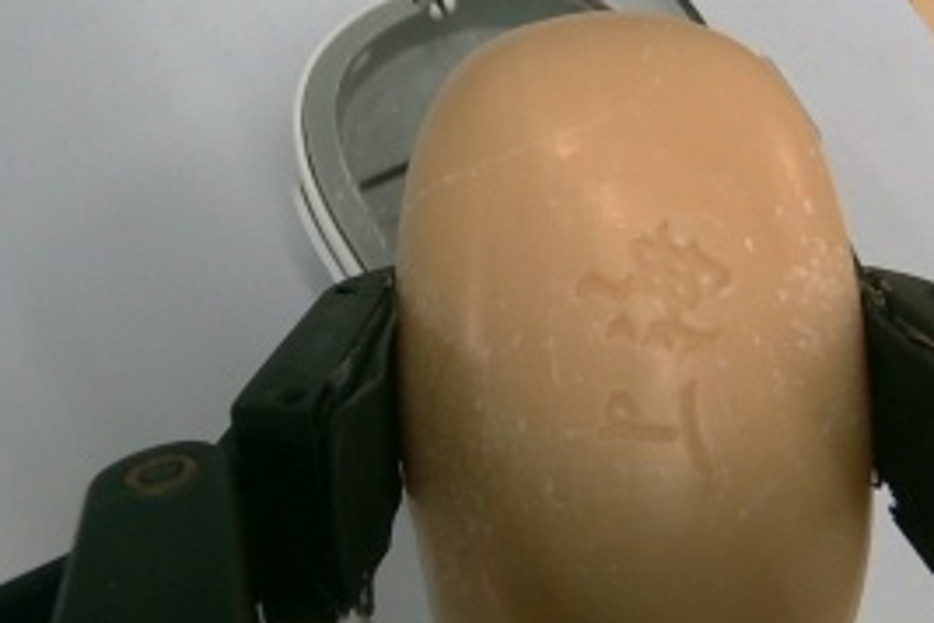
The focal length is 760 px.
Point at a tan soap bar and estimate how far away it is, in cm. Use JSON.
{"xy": [634, 386], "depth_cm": 7.5}
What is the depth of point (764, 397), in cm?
7.7
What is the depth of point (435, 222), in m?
0.086
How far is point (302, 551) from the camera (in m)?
0.070
